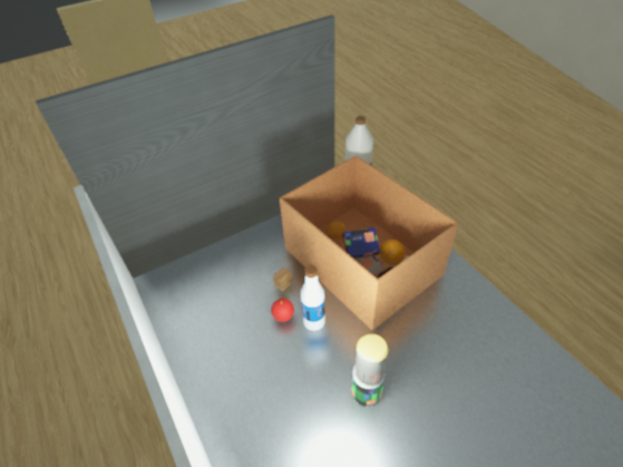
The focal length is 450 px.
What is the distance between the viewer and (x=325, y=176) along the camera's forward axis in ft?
4.526

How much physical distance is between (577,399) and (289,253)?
870 millimetres

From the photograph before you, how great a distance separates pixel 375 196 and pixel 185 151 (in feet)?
2.138

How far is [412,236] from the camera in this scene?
1.388m

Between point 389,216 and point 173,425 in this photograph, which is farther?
point 389,216

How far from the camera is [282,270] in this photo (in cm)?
133.8

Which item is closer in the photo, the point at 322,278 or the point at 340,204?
the point at 322,278

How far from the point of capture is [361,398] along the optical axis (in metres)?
1.064

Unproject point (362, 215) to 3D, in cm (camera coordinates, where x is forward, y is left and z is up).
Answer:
(154.8, -17.6, 6.1)

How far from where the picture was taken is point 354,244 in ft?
4.105

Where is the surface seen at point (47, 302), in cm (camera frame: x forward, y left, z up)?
(243.8, 143.6, -37.6)

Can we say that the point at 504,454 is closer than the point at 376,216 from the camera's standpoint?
Yes

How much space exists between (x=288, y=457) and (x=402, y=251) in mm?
611

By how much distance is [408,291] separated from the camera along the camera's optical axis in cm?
125.0

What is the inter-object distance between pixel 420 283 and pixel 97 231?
2.782 ft

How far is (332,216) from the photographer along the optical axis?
152.6cm

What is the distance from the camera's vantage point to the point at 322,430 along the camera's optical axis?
1058 mm

